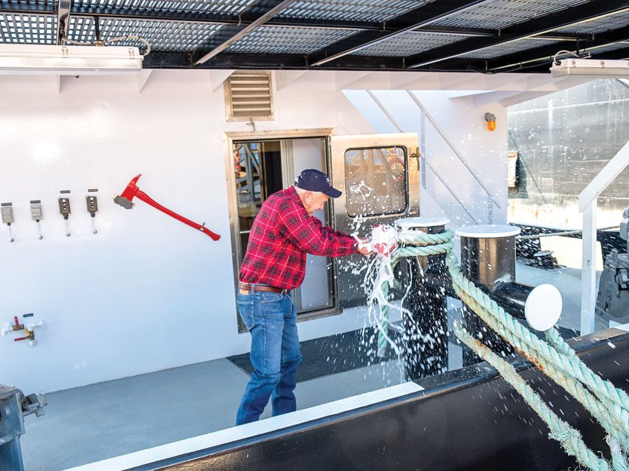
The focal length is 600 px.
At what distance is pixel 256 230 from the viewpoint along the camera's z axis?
3621 mm

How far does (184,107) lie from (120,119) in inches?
21.9

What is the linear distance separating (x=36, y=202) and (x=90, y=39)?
1.62 m

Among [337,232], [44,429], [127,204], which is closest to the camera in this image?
[337,232]

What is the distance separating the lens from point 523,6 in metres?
3.56

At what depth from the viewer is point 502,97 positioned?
677 cm

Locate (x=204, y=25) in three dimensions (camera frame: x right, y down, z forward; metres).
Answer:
(-0.65, -1.24, 3.56)

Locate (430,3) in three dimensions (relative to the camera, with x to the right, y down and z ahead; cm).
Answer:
(66, -132, 340)

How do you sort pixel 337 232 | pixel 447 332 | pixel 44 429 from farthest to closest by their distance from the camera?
pixel 44 429, pixel 337 232, pixel 447 332

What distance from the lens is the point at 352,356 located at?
560 centimetres

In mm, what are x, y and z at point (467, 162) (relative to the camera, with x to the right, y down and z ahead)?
(1788, -854, 6991)

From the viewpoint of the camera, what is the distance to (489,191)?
7.15m

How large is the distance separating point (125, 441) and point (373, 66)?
3513mm

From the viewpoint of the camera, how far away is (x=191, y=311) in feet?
18.3

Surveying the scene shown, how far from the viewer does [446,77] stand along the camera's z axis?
241 inches

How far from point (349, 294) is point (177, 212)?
1.95 m

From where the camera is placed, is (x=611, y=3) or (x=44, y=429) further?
(x=44, y=429)

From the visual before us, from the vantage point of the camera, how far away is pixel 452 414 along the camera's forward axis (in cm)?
243

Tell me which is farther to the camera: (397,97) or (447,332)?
(397,97)

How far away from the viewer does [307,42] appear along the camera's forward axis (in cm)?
431

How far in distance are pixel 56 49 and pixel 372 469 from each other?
2477 millimetres

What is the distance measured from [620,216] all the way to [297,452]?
368 inches

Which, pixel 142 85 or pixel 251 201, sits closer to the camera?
pixel 142 85
